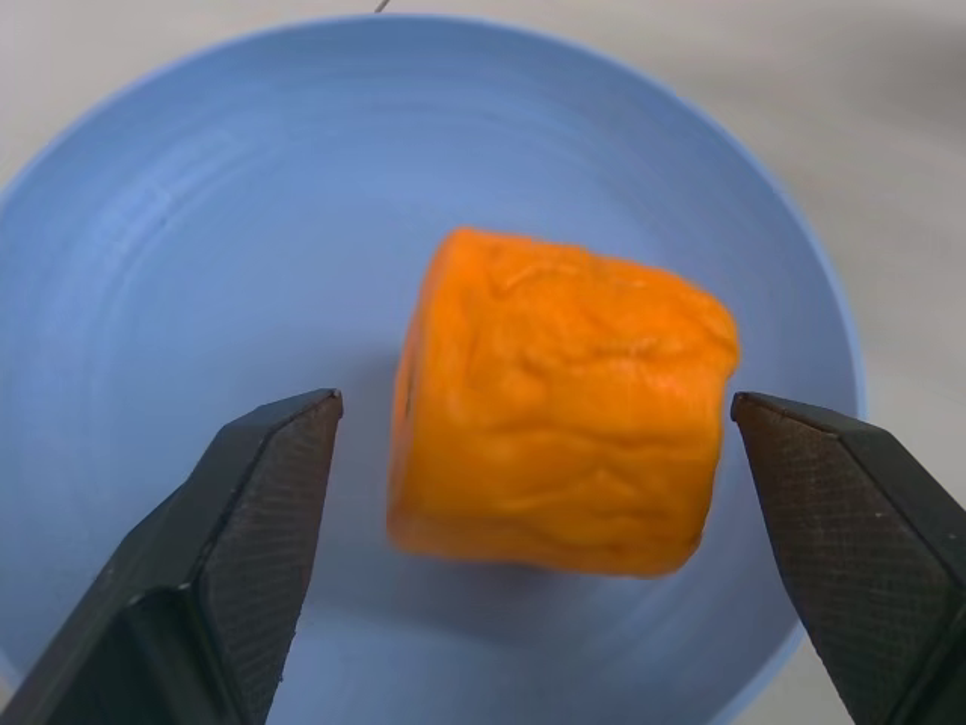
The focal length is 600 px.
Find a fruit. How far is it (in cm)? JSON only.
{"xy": [559, 399], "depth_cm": 8.5}
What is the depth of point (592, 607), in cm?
12.4
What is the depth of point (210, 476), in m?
0.068
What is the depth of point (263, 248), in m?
0.161
